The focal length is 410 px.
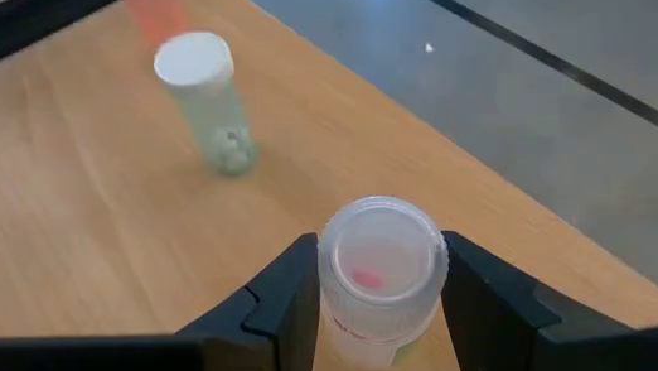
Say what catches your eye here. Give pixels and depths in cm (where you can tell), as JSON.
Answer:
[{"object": "pale green bottle", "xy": [212, 102], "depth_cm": 14.7}, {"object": "clear bottle", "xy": [382, 273]}]

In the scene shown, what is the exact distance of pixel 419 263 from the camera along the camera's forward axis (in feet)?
0.320

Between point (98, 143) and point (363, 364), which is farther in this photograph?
point (98, 143)

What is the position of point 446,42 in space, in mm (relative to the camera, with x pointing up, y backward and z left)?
(569, -1601, -470)

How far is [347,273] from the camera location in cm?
9.8

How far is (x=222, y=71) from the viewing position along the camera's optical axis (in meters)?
0.139

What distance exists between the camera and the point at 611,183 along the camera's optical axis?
4.039ft

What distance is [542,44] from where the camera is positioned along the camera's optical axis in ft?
5.140

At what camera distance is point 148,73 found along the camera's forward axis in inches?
8.68

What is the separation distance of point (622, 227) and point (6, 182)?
140.0 cm

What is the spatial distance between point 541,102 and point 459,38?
0.423 m

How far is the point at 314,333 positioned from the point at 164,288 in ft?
0.294

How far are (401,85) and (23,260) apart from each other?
1444mm

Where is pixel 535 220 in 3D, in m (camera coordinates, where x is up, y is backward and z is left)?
(-0.014, -0.167, -0.086)

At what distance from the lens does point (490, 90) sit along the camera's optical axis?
4.768ft

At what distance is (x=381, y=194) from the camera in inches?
6.95
